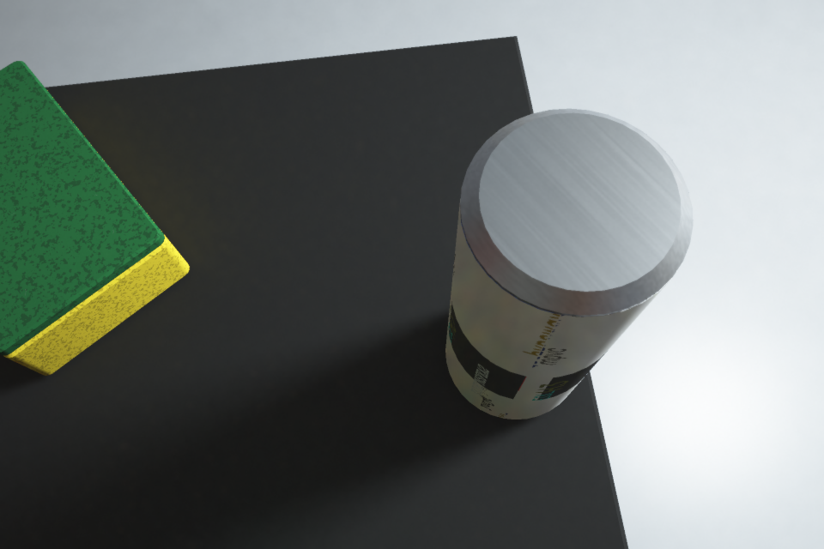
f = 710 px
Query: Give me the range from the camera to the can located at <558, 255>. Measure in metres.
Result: 0.154 meters
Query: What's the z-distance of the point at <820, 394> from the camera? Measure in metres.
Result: 1.047 meters
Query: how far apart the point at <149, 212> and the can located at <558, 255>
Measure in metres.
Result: 0.215 meters
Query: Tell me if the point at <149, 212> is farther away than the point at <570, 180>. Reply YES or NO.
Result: YES
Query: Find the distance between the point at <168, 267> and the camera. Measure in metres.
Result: 0.283 meters
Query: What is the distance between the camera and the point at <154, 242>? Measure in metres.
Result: 0.264 meters
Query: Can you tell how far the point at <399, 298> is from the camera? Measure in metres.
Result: 0.293 meters
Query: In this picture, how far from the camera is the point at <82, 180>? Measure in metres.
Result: 0.274 meters
